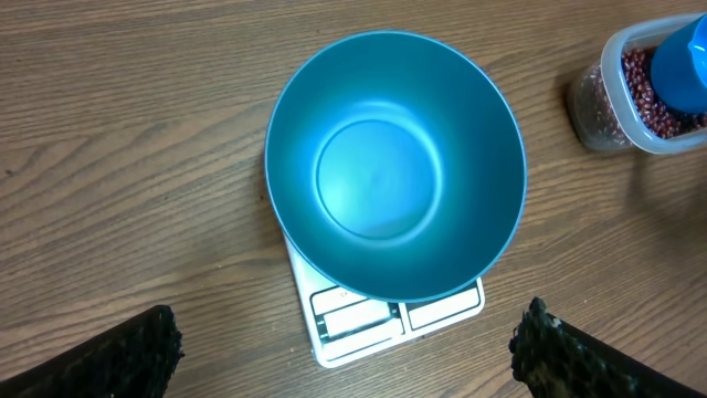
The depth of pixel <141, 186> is 28cm.
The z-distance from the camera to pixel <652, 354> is 36cm.
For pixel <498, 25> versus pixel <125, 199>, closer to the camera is pixel <125, 199>.
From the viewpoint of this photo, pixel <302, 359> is 29cm away.
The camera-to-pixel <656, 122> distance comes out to 33cm.
